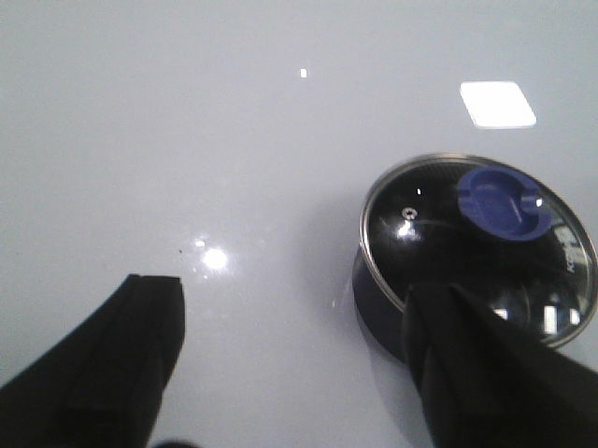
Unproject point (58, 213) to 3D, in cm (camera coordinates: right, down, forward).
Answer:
(-23.0, 0.9, 44.0)

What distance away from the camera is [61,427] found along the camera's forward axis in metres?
0.07

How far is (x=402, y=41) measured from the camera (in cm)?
64.2

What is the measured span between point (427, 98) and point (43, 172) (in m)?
0.44

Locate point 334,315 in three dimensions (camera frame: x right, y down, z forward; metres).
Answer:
(0.030, 0.095, 0.391)

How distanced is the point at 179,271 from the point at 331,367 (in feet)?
0.51

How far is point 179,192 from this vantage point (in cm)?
46.4

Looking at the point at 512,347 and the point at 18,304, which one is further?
the point at 18,304

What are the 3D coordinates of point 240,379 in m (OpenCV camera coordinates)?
(-0.046, 0.137, 0.358)

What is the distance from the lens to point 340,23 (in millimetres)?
660

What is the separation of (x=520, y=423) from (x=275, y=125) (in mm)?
475

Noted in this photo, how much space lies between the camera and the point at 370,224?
1.126 feet

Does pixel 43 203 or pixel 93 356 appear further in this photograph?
pixel 43 203

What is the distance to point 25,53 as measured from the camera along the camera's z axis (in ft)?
1.90

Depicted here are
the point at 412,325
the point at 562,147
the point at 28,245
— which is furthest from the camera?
the point at 562,147

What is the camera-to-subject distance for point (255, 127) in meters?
0.53

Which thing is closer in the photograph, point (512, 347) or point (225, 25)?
point (512, 347)

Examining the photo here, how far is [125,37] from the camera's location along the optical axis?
61.1 cm

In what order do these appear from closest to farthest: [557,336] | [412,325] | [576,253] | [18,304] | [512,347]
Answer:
1. [512,347]
2. [412,325]
3. [557,336]
4. [576,253]
5. [18,304]

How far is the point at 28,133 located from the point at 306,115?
305mm

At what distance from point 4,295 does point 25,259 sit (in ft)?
0.12

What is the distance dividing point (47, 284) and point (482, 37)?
623 mm

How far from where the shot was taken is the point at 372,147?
1.689 ft
